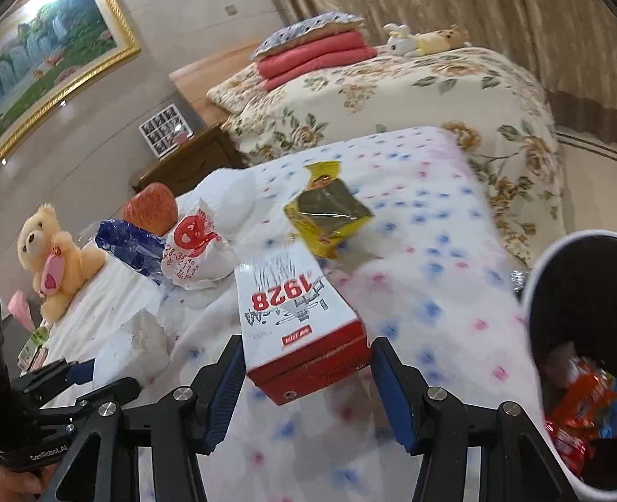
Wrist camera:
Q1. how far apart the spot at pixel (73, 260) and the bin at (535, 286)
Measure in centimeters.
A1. approx. 66.8 cm

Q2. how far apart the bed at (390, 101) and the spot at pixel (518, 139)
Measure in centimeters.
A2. approx. 40.8 cm

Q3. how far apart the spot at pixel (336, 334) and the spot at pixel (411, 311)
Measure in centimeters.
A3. approx. 6.2 cm

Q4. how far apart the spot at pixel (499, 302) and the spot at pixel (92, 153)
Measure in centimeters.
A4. approx. 177.3 cm

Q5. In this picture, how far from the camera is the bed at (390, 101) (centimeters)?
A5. approx. 73.4 cm

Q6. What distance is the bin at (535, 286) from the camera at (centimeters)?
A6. approx. 13.0 cm

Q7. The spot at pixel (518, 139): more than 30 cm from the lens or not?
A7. yep

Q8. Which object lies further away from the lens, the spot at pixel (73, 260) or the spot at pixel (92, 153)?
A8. the spot at pixel (92, 153)

